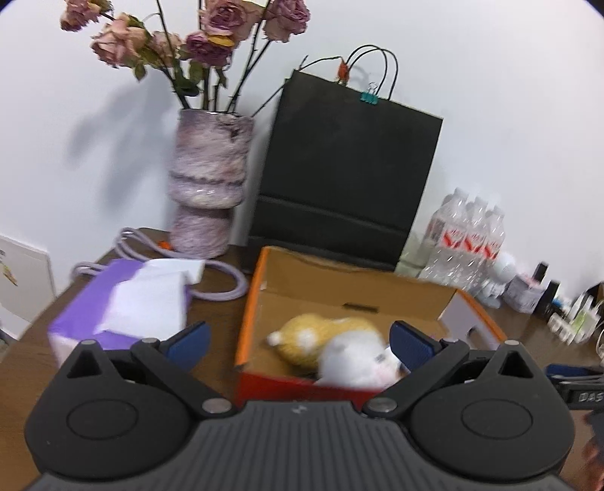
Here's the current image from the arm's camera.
What depth would a depth sensor at the camera report for the purple tissue box seen at (117,302)?

~19.5 centimetres

Need the closer of the spot at (503,365) and the spot at (268,185) to the camera.

The spot at (503,365)

Please report the distance between the lens and the spot at (429,236).

~55.0 centimetres

Is the spot at (147,324) or the spot at (212,378) the nearer one?

The spot at (147,324)

